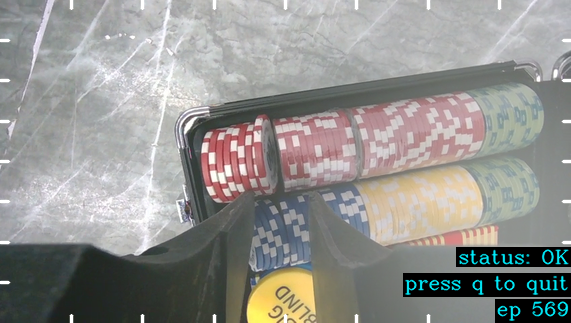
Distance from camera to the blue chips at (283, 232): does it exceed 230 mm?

nope

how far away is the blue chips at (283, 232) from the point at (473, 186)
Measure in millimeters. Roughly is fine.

~110 mm

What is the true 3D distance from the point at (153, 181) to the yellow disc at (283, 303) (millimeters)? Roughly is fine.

107 mm or so.

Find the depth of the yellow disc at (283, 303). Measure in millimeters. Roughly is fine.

About 167 mm.

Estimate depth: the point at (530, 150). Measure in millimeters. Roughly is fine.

167 mm or so.

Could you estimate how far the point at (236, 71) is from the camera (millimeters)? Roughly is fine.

The depth is 176 mm.

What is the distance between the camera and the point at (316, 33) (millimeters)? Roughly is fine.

The depth is 178 mm.

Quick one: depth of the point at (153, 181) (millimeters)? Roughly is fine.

Somewhere near 182 mm.

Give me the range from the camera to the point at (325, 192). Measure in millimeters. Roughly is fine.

It's roughly 163 mm from the lens.

